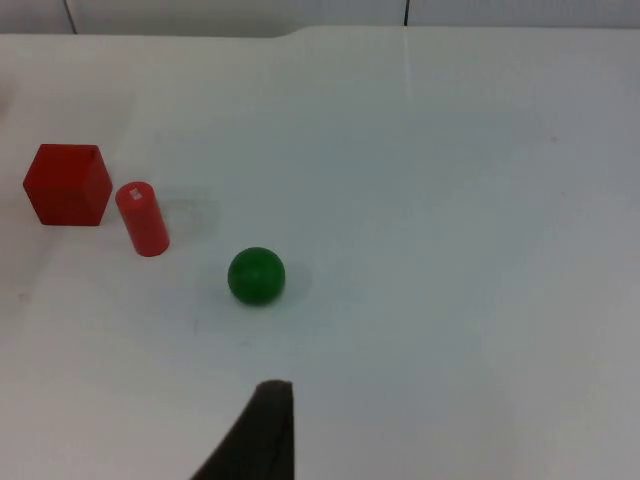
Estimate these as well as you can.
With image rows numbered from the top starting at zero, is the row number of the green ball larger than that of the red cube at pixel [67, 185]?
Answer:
yes
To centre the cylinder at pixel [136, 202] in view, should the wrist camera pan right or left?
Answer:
left
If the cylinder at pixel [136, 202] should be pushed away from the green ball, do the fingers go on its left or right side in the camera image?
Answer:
right
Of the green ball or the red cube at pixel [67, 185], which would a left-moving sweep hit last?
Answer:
the red cube
